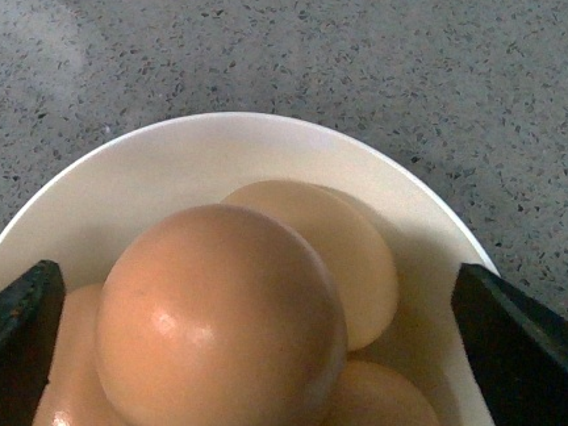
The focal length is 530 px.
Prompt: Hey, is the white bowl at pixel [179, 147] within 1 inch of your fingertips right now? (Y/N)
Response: N.

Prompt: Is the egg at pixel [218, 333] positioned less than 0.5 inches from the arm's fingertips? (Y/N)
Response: N.

